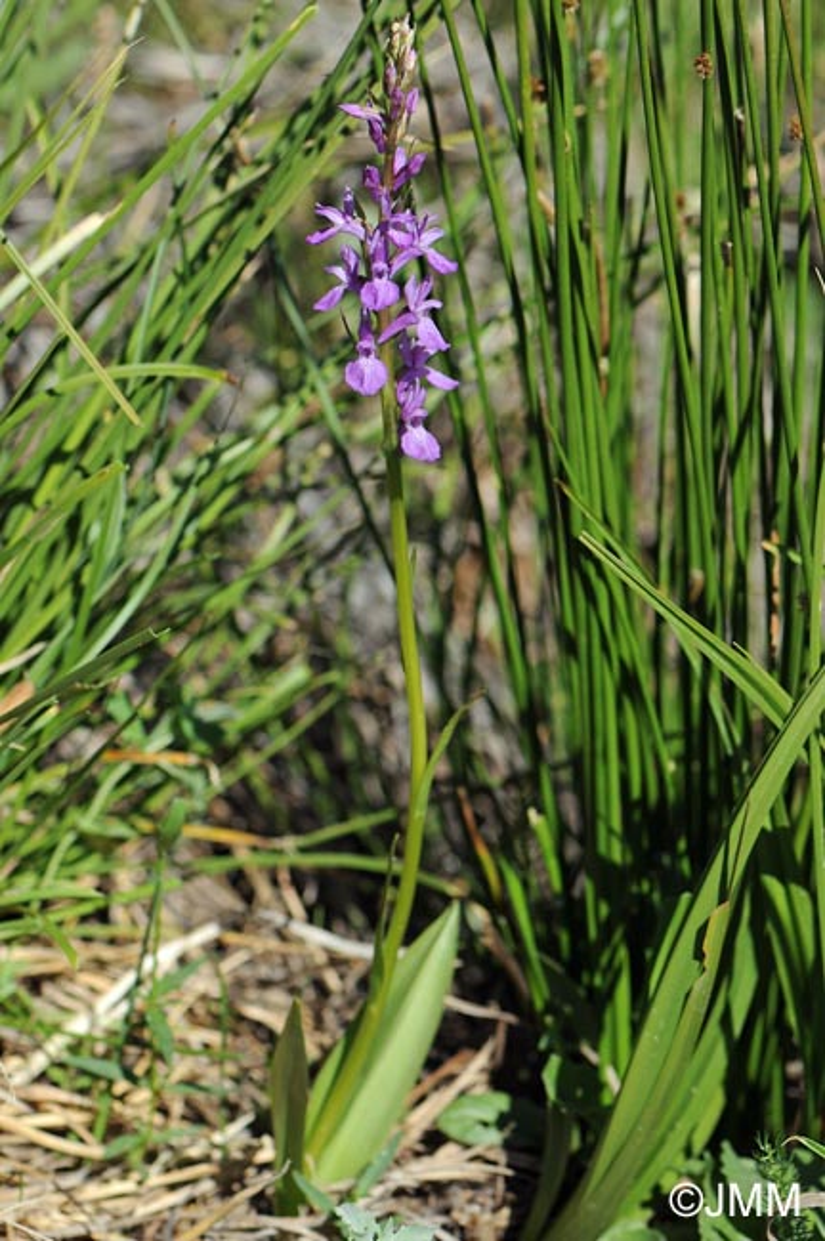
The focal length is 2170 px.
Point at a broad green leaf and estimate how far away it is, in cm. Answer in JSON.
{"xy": [388, 1054], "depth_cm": 53.0}
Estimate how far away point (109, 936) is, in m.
0.667
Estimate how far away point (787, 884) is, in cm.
49.7
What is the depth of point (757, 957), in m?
0.520
